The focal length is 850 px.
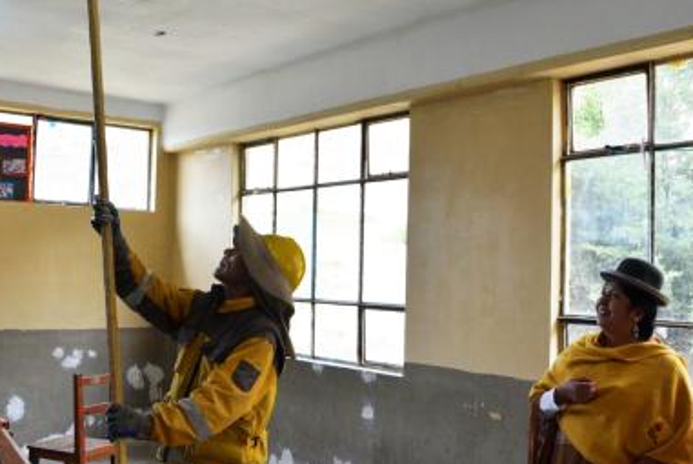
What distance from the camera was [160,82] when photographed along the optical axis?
639 cm

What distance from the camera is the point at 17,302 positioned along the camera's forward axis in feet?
21.4

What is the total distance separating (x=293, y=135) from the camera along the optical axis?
6167 mm

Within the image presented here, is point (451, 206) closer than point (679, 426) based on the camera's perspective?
No

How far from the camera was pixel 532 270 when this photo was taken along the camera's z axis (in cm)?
424

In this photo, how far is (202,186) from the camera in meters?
7.00

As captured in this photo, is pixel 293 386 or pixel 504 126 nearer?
pixel 504 126

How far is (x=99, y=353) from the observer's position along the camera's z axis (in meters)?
6.89

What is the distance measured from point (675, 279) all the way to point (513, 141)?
1075mm

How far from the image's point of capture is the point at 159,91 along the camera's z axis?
6.72 metres

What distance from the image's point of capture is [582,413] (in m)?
2.77

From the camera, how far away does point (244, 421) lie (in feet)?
8.05

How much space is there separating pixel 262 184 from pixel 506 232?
2.57 metres

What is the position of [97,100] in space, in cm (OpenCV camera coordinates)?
(-71, -37, 238)

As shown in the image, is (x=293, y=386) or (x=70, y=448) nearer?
(x=70, y=448)

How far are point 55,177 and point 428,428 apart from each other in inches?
148

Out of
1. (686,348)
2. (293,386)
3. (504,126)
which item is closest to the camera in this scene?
(686,348)

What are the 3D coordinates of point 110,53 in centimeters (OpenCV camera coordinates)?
(-156, -118, 554)

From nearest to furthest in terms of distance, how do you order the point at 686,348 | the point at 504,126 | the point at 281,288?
the point at 281,288 < the point at 686,348 < the point at 504,126

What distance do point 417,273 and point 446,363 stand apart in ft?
1.78

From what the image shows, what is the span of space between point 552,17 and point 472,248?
4.07ft

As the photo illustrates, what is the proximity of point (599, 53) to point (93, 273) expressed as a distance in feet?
14.8

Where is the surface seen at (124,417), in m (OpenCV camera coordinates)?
(-0.56, 0.46, 2.09)
